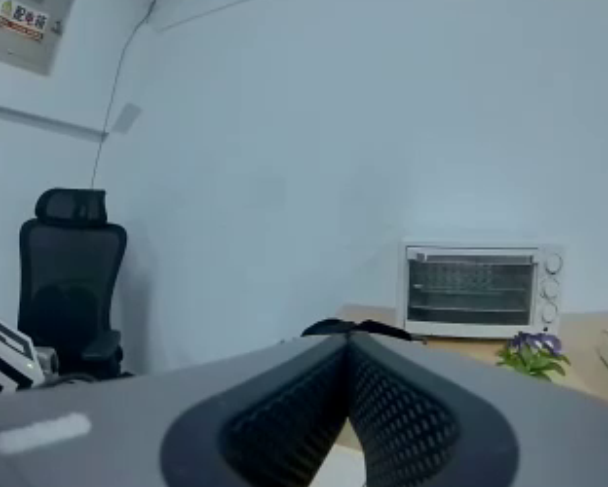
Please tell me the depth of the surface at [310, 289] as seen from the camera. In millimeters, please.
1117 mm
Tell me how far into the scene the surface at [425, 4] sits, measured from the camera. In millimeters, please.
820 mm
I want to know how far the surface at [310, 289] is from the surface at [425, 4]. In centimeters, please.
117.8 cm
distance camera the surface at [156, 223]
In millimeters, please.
1437 mm
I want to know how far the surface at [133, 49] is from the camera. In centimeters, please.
137.7 cm
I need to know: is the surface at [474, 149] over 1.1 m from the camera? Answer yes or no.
No
